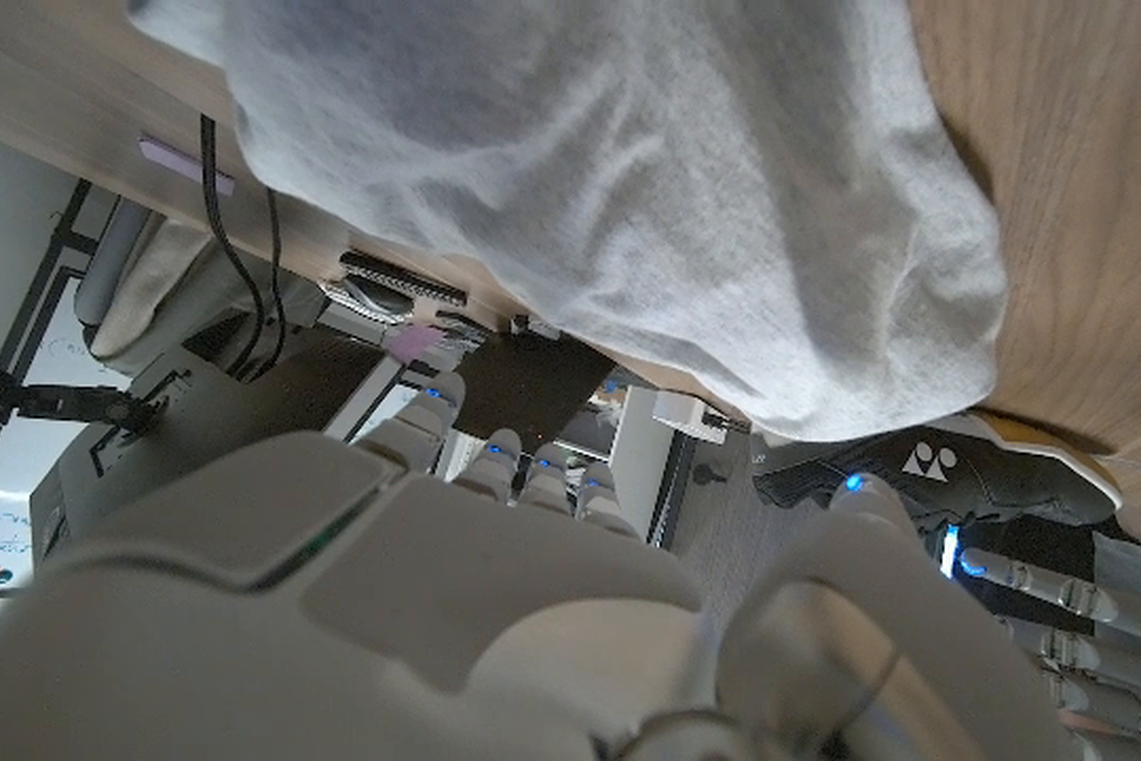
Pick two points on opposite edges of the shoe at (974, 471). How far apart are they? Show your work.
Actual size ≈ 26.6 cm
Opposite edges: (754, 483), (1098, 465)
Size in the image = √((1098 - 754)² + (483 - 465)²) = 344 px
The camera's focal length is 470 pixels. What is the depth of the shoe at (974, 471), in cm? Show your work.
Distance from the camera = focal length × actual size / size in the image = 470 × 26.6 / 344 = 36.3 cm
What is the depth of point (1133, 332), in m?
0.219
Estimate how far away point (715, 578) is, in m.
1.940
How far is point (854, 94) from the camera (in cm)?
12.6
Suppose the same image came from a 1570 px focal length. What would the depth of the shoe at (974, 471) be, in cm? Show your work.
Distance from the camera = focal length × actual size / size in the image = 1570 × 26.6 / 344 = 121.4 cm
